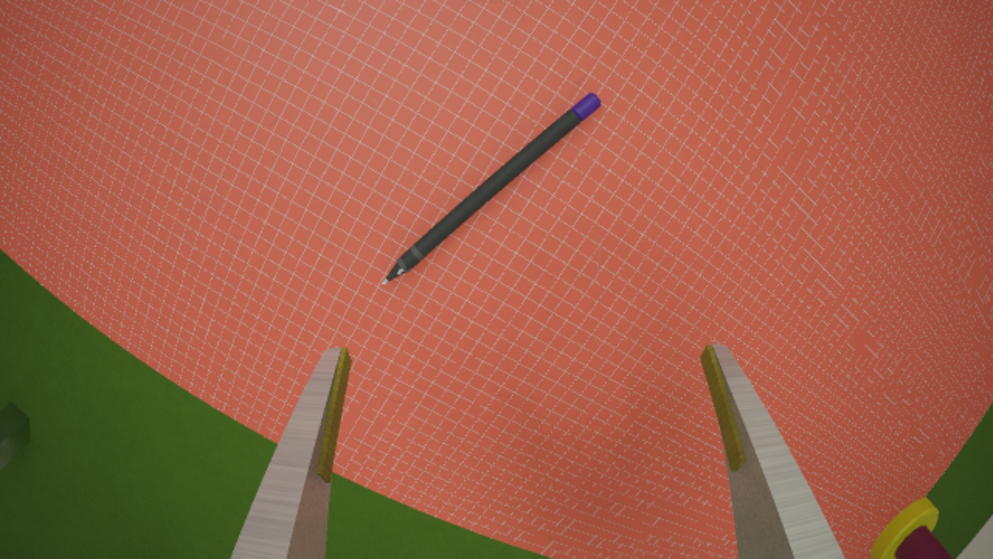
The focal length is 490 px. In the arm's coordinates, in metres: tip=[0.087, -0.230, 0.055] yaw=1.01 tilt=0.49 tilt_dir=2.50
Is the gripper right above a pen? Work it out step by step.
Pen: at (495, 184)
Going straight down, the gripper lands at: (500, 243)
Offset right in the picture ≈ -0.003 m
Offset up in the picture ≈ 0.029 m
Picture right, in the arm's axes = (cos(yaw), sin(yaw)) = (cos(1.01), sin(1.01)) = (0.532, 0.847)
Picture up, in the arm's axes = (-sin(yaw), cos(yaw)) = (-0.847, 0.532)
Move = offset right × picture right + offset up × picture up = -0.003 × (0.532, 0.847) + 0.029 × (-0.847, 0.532) = (-0.026, 0.013) m
New position = tip + move = (0.087, -0.230) + (-0.026, 0.013) = (0.061, -0.217) m
Length of the move = √((-0.026)² + 0.013²) = 0.029 m
Lined up (within 0.02 m)? 0.029 ≥ 0.02, so no
